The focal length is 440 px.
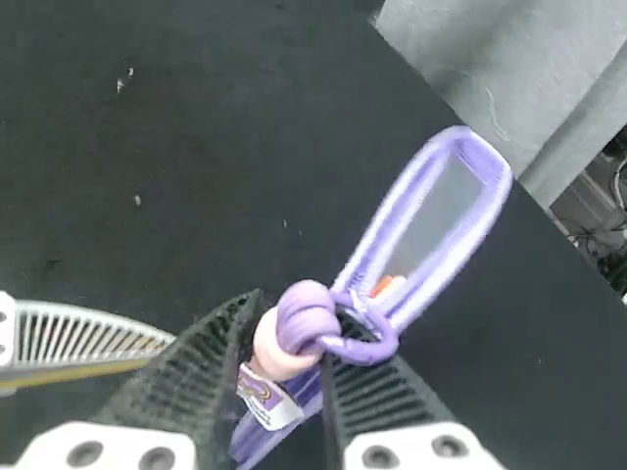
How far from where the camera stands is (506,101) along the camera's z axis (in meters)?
0.586

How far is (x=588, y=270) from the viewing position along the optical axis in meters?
0.424

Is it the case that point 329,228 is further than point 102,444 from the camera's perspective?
Yes

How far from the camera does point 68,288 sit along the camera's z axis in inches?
12.91

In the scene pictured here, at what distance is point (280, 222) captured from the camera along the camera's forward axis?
1.243 feet

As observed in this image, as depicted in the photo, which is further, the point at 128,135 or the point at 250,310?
the point at 128,135

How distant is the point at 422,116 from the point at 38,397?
1.327 feet

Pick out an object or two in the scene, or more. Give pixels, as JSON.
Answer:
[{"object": "knotted purple pull cord", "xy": [323, 315]}]

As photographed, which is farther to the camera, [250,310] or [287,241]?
[287,241]

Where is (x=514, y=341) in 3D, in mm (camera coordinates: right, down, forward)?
(178, 95, 382)

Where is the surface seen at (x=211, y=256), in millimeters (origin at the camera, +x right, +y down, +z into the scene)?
(-78, 21, 358)

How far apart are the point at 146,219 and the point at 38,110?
13.4cm

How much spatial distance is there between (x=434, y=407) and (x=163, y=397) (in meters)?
0.052

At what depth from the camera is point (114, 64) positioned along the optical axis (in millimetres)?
403

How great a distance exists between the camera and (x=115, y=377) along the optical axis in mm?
313

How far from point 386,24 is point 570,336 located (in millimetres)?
430

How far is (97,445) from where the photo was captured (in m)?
0.073

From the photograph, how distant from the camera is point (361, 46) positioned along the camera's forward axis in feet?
1.535
